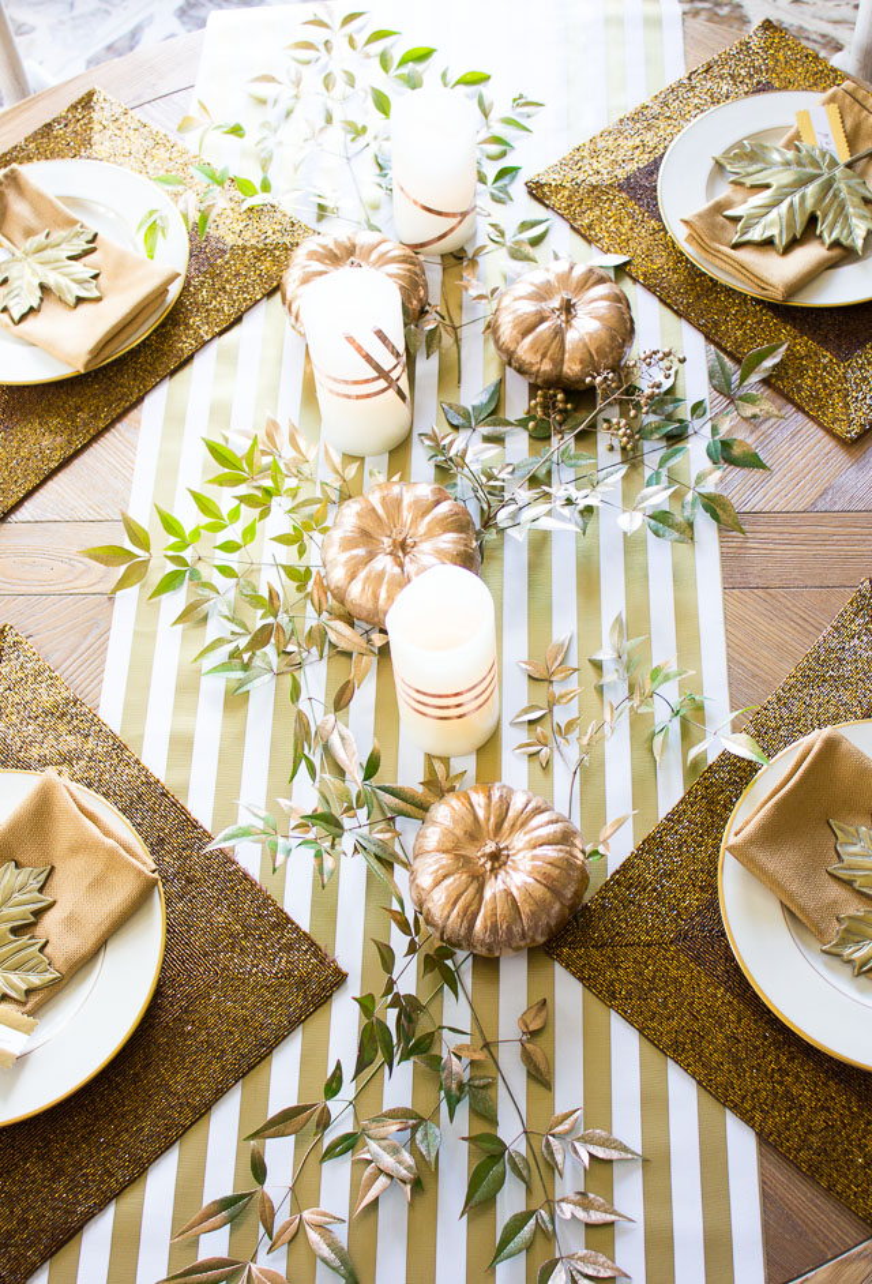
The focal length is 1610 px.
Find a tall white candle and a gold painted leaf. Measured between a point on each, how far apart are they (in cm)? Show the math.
Tall white candle: pixel (446, 661), depth ≈ 107.4 cm
Gold painted leaf: pixel (215, 1215), depth ≈ 105.4 cm
Offset across the image ≈ 39.2 cm
Depth offset = 107.4 - 105.4 = 2.0 cm
Distance = √(offset across the image² + depth offset²) = √(39.2² + 2.0²) = 39.3 cm
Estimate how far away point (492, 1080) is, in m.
1.08
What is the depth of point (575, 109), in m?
1.50
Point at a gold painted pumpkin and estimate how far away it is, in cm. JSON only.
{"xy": [496, 870], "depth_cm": 107.9}
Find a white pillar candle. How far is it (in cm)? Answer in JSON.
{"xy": [359, 359], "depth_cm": 121.9}
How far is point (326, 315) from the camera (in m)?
1.20
